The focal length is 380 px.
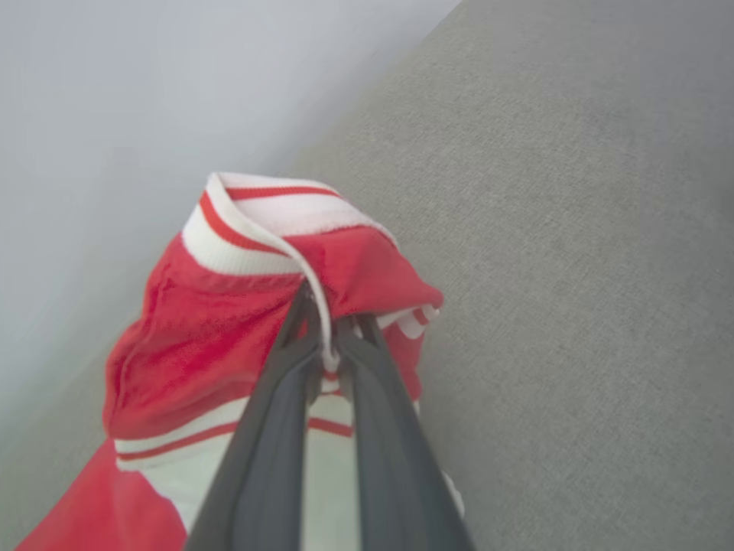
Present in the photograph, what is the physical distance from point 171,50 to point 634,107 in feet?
1.53

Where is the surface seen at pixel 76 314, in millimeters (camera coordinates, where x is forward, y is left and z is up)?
(454, 375, -51)

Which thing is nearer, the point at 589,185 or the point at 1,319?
the point at 589,185

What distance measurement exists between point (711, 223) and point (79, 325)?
0.67m

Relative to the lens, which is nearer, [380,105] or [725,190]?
[725,190]

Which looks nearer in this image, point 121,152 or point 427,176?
point 427,176

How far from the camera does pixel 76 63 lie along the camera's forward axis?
0.32m

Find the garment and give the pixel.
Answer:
(216, 336)

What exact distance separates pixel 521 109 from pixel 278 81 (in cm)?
32.5

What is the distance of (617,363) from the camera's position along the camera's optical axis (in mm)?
248

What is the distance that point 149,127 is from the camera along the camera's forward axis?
40.3 centimetres

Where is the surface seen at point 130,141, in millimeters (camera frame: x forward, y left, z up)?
(395, 266, 150)

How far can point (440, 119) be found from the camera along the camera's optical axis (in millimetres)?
374

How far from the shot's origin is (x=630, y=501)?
0.716 feet

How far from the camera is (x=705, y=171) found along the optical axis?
11.89 inches

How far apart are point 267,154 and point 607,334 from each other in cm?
48.9

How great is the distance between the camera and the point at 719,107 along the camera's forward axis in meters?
0.33

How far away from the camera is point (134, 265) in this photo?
481 millimetres
